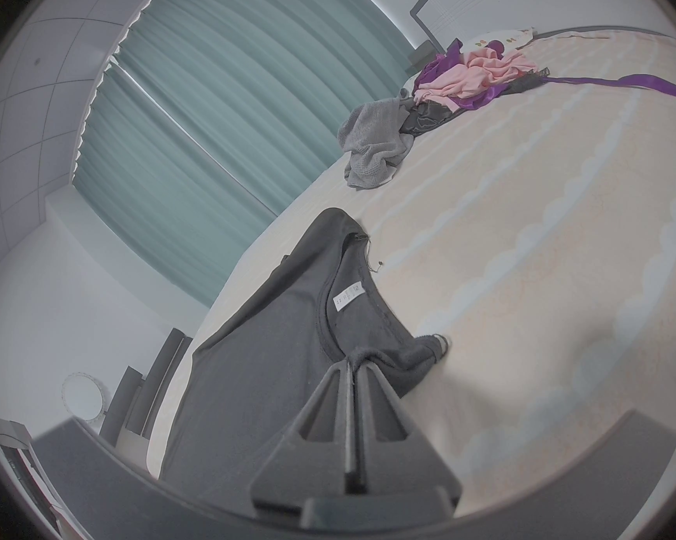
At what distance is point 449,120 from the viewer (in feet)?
0.973

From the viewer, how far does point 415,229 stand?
188 millimetres

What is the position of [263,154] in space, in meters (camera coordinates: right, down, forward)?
(-0.579, -0.876, 1.357)

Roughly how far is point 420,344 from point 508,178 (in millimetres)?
160

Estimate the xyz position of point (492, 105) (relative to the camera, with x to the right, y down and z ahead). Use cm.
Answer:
(25.5, -27.3, 21.5)

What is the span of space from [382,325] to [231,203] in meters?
1.856

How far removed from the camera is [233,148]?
1.314 meters

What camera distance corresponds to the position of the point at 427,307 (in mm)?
129

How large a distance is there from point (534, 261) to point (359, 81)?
164.9cm

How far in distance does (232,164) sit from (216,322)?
4.403 ft

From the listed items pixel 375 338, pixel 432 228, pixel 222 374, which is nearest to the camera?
pixel 375 338

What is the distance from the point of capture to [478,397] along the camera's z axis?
0.075m

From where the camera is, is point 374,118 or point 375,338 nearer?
point 375,338

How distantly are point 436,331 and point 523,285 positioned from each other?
0.058m

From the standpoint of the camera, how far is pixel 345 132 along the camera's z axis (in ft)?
1.214

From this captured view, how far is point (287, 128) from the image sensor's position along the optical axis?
125.2cm

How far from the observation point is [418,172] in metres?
0.256

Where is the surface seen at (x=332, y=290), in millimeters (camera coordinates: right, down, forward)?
(-5, 21, 207)

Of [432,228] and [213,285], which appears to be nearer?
[432,228]

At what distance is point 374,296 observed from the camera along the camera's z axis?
6.60 inches

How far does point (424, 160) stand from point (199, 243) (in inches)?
87.36

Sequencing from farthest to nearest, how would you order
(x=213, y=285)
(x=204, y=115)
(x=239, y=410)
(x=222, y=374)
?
(x=213, y=285) > (x=204, y=115) > (x=222, y=374) > (x=239, y=410)

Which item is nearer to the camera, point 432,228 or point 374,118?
point 432,228
